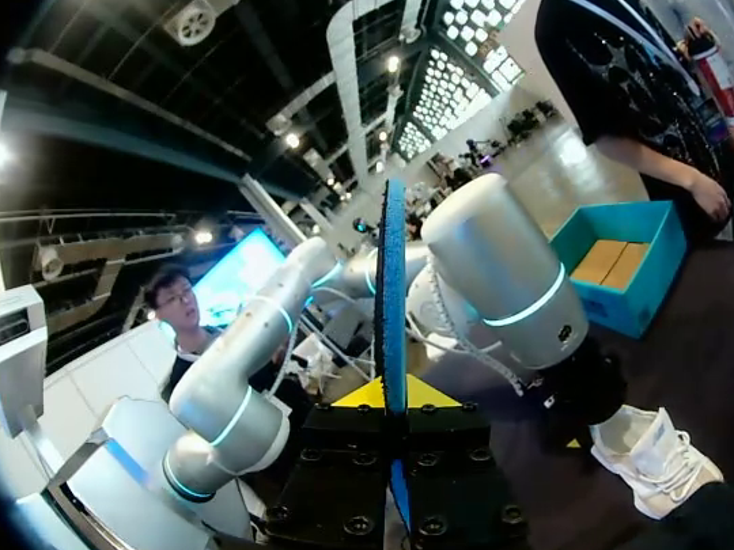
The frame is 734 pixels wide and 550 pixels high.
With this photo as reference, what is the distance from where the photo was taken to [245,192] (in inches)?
262.67

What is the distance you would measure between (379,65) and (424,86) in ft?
5.66

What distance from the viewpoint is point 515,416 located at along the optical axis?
52.2 cm

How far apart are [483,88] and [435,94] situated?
143.3 centimetres

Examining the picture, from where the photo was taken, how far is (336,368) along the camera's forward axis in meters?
4.30

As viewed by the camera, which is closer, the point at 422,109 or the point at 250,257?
the point at 250,257

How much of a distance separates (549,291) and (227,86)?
605.6cm

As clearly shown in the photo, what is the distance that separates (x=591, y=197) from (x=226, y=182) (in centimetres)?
738.5

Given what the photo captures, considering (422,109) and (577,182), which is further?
(422,109)

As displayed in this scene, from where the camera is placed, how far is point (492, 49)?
4.80 m

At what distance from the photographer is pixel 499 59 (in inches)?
194.10

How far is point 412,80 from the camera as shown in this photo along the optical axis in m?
6.92

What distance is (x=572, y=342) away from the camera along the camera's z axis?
0.698 ft

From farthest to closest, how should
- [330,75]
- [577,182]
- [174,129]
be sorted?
[330,75]
[174,129]
[577,182]

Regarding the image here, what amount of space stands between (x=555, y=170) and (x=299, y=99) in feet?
17.73

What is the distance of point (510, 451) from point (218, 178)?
7.25 m

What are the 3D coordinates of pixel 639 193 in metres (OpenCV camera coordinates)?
(2.441, -0.749, 1.624)

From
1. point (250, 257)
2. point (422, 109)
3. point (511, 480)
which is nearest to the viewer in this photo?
point (511, 480)

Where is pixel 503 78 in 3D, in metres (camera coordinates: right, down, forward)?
(3.292, -5.012, 5.345)

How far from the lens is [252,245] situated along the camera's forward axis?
1.87 meters

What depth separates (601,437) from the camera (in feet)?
0.91

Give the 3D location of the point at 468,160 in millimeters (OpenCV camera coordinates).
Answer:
(2692, -3117, 6980)

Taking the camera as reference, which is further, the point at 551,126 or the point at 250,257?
the point at 551,126
